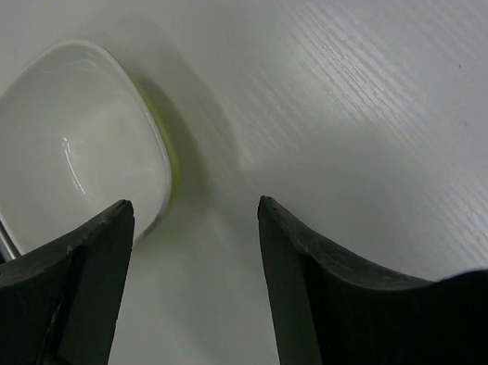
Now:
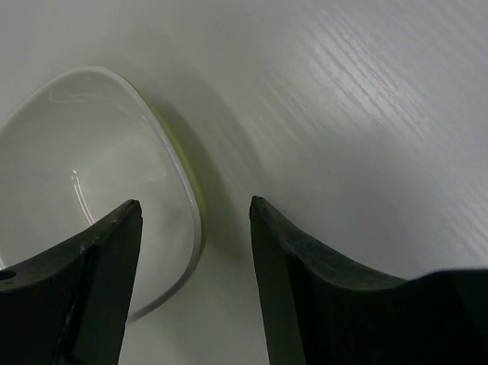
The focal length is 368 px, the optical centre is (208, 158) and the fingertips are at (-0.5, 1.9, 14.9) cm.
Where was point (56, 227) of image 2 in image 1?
[48, 188]
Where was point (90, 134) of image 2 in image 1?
[79, 105]
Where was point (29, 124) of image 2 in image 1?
[23, 94]
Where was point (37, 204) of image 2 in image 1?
[31, 167]
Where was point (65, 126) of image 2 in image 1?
[56, 97]
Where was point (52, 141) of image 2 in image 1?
[44, 110]
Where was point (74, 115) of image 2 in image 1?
[64, 86]
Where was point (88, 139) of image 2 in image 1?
[77, 110]
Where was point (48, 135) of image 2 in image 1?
[41, 105]
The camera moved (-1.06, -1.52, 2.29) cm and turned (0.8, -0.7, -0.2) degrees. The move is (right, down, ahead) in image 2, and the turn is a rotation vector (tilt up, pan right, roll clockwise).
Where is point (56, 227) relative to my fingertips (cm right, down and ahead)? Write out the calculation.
In image 1: (48, 188)
Lens distortion: small
With the camera's turn undone = (48, 188) rotated by (-0.8, 0.7, 0.2) degrees = (53, 192)
Shift in y = 192 - 227 = -35 px
Pixels from centre = 192 - 158 = 34 px
Depth = (focal length * move down - pixels from centre * move ahead) / shift = (368 * (-1.52) - 34 * 2.29) / (-35) = (-559.36 - 77.86) / (-35) = -637.22 / (-35) = 18.2 cm
Right of the camera = (x - centre x) * depth / focal length = (56 - 208) * 18.2 / 368 = -7.5 cm
Down from the camera = (y - centre y) * depth / focal length = (227 - 158) * 18.2 / 368 = 3.4 cm
Offset = (right, down, depth) - fingertips = (-7.5, 3.4, 18.2) - (-0.5, 1.9, 14.9) = (-7.0, 1.5, 3.3) cm
Between the fingers? no
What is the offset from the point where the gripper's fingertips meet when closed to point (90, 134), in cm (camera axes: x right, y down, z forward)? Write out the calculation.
In image 1: (79, 105)
Lens distortion: small
With the camera's turn undone = (79, 105) rotated by (-0.8, 0.7, 0.2) degrees = (84, 110)
Shift in y = 110 - 134 = -24 px
Pixels from centre = 110 - 158 = -48 px
Depth = (focal length * move down - pixels from centre * move ahead) / shift = (368 * (-1.52) - (-48) * 2.29) / (-24) = (-559.36 - (-109.92)) / (-24) = -449.44 / (-24) = 18.7 cm
Right of the camera = (x - centre x) * depth / focal length = (90 - 208) * 18.7 / 368 = -6.0 cm
Down from the camera = (y - centre y) * depth / focal length = (134 - 158) * 18.7 / 368 = -1.2 cm
Offset = (right, down, depth) - fingertips = (-6.0, -1.2, 18.7) - (-0.5, 1.9, 14.9) = (-5.5, -3.1, 3.8) cm
Between the fingers? no
